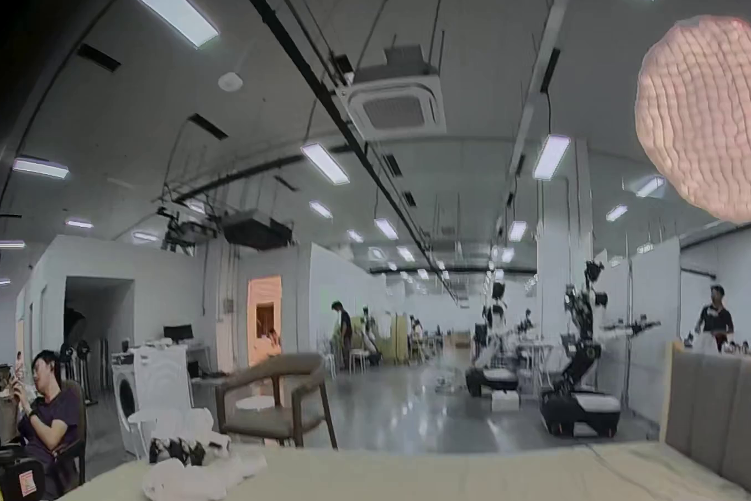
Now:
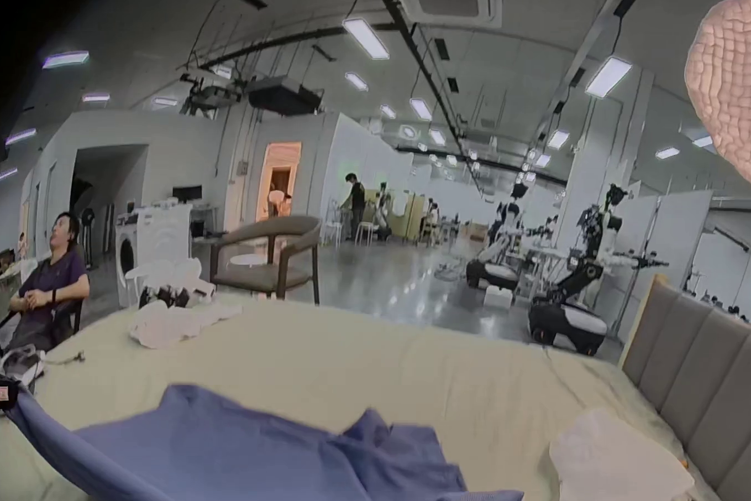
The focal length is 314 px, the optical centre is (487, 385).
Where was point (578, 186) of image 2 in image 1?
[547, 271]
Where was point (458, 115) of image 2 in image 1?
[420, 228]
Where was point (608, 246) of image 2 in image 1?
[600, 323]
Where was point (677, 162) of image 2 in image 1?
[628, 219]
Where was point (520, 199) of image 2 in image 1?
[501, 299]
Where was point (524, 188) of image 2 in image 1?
[501, 286]
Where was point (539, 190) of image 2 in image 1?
[509, 284]
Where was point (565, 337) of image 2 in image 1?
[584, 424]
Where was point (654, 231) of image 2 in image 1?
[633, 294]
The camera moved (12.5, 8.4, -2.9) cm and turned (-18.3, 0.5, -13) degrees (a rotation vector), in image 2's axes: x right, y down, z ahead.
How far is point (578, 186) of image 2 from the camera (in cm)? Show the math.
In image 1: (547, 271)
Lens distortion: too large to triangulate
Depth by eye ≈ 486.5 cm
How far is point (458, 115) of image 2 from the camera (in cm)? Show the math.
In image 1: (420, 228)
Lens distortion: too large to triangulate
Depth by eye ≈ 568.6 cm
